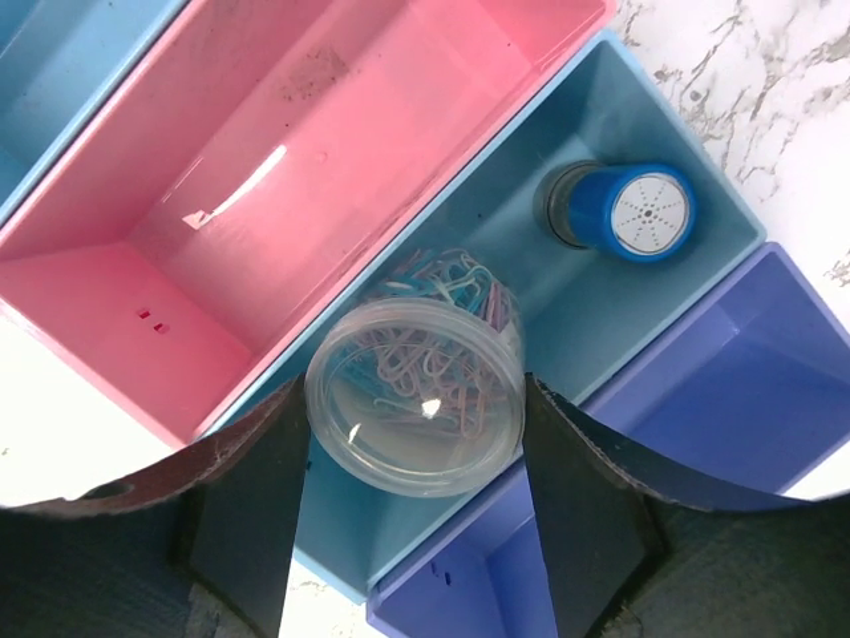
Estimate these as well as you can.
Forward distance along the approach axis, fingertips to the light blue bin seen at (67, 49)?

It's 114 millimeters.

how far sideways is the light blue bin seen at (67, 49) from the tool tip

125 millimeters left.

